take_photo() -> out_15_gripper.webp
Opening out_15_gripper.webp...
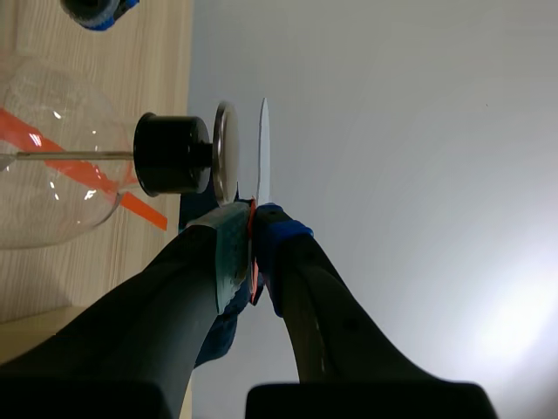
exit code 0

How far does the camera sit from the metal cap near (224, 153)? 0.153 metres
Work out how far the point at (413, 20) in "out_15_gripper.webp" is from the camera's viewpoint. 0.879 metres
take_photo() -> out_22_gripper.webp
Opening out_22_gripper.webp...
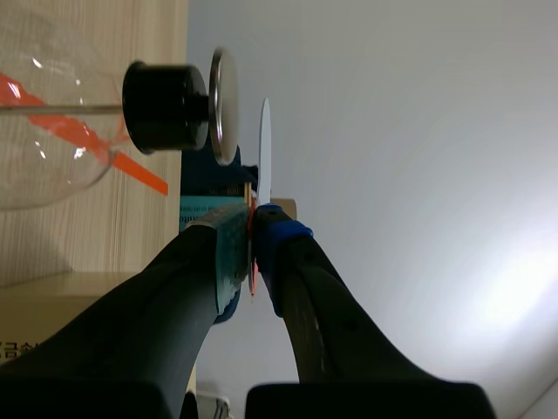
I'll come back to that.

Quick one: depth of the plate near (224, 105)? 0.141 metres
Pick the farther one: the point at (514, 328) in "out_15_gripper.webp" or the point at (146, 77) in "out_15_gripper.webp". the point at (514, 328) in "out_15_gripper.webp"
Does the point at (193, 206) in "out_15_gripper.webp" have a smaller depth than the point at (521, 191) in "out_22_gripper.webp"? yes
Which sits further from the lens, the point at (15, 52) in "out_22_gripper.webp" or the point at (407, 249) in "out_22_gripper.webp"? the point at (407, 249) in "out_22_gripper.webp"
